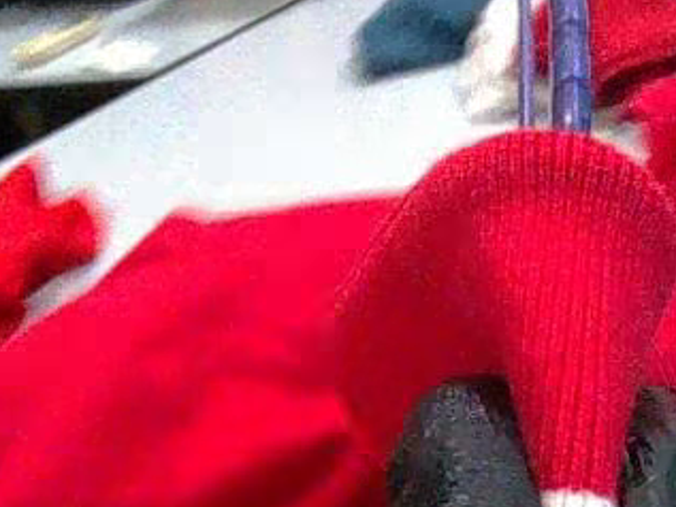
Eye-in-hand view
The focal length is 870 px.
What's the camera's distance to point 105,495, in cm? 23.3
Farther one, point 252,243 or point 610,71? point 610,71
I want to know how far point 419,269 is from the camera. I need it in cm. 9.2
How much distance lies between point 105,495 and point 557,361, point to point, in cm? 19.1
Relative to the camera, is point 192,482 farther off than point 591,299? Return a boolean. true
In this picture, how far from the camera is point 557,361, in cm? 6.8
what is distance between point 419,269 and point 252,243
I need it in cm. 23.4
